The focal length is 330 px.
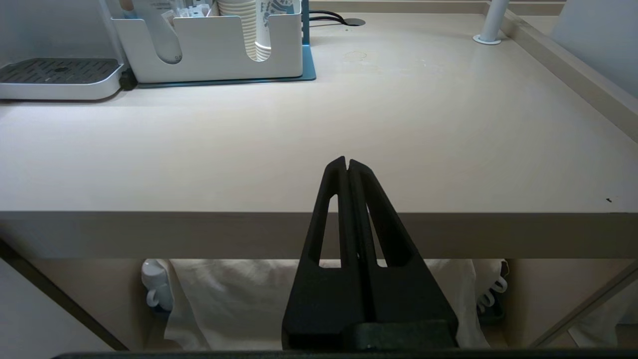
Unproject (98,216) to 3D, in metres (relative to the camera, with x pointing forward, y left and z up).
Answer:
(0.342, 0.233, -0.035)

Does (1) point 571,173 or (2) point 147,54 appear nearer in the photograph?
(1) point 571,173

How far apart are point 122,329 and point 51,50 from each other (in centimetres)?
51.7

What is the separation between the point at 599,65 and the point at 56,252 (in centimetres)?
85.8

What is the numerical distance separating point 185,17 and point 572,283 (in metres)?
0.735

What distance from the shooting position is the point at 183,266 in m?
0.651

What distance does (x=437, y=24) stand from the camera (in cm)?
76.0

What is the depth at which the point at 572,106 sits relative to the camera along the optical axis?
49.0 cm

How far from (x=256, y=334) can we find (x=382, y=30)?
2.410 ft

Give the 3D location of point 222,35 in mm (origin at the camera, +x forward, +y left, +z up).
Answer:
(487, 145, 225)

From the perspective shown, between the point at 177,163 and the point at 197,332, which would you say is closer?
the point at 177,163

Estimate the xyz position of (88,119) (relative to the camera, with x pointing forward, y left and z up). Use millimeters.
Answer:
(461, 328, 93)

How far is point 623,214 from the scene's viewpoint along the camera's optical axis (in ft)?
1.109

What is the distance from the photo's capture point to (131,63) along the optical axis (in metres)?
0.508

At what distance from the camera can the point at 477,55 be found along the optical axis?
0.631 m

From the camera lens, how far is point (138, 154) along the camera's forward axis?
0.404 metres

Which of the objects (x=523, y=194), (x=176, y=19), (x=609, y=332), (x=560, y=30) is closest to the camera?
(x=523, y=194)

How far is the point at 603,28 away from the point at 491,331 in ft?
2.044

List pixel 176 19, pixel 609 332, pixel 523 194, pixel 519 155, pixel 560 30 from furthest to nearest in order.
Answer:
pixel 609 332 → pixel 560 30 → pixel 176 19 → pixel 519 155 → pixel 523 194

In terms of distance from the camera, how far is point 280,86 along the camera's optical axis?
1.741 feet

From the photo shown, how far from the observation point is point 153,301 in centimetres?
65.1

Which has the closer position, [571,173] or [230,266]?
[571,173]

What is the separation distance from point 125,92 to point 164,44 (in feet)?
0.339
